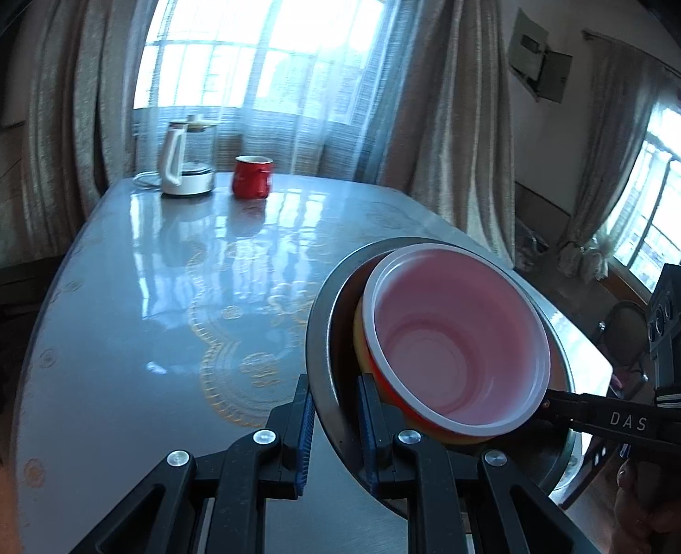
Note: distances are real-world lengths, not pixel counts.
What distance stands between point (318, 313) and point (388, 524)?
6.40 inches

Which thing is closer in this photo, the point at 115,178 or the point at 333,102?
the point at 115,178

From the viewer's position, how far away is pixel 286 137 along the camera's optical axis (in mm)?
992

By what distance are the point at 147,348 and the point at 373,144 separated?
1206 millimetres

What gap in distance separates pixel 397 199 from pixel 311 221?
1.536 ft

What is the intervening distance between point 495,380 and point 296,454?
0.428 feet

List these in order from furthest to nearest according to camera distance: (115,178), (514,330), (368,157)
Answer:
(368,157), (115,178), (514,330)

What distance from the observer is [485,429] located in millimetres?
95

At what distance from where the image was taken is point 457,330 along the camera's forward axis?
0.174 metres

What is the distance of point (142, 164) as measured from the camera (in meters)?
0.762

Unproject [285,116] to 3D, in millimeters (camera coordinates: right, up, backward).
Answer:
(-204, 624, -955)

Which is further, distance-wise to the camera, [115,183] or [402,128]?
[402,128]

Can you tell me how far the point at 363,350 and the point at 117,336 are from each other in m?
0.250

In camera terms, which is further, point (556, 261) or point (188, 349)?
point (556, 261)

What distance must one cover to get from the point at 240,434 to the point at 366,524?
0.115 metres

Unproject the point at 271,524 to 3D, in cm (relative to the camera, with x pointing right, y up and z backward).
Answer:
(-4.4, -15.8, -12.7)

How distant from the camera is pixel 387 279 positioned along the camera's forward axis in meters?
0.145

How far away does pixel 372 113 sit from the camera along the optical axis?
43.63 inches

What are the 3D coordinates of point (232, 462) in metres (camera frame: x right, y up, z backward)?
(-0.028, -0.048, -0.059)

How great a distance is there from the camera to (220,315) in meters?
0.279

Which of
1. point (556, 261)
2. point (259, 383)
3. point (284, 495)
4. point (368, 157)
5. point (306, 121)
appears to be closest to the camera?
point (284, 495)

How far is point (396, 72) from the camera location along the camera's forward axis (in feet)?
3.174

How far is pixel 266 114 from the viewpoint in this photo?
932mm
